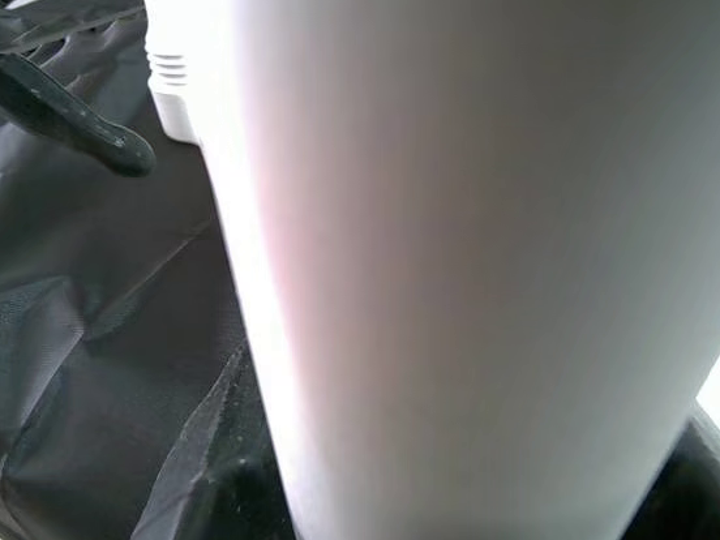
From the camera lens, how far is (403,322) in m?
0.053

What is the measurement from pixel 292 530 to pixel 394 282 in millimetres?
35

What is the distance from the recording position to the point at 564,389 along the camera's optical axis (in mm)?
55

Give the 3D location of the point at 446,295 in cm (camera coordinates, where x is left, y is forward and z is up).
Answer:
(-0.8, 5.1, -0.2)

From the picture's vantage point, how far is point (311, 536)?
0.063 metres

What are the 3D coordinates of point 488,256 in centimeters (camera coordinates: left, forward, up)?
(-1.2, 4.8, 0.1)

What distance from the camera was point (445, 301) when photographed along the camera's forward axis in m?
0.051

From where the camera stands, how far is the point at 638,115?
0.136 feet

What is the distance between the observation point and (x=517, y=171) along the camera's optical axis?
0.044m

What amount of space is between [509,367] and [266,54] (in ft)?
0.124

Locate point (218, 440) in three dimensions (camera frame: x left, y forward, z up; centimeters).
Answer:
(1.7, 6.3, -2.0)

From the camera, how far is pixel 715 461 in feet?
0.199

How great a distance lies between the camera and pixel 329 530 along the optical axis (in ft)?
0.202

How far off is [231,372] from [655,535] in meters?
0.058

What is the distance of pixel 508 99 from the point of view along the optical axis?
1.64 inches

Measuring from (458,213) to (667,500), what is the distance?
0.045 metres
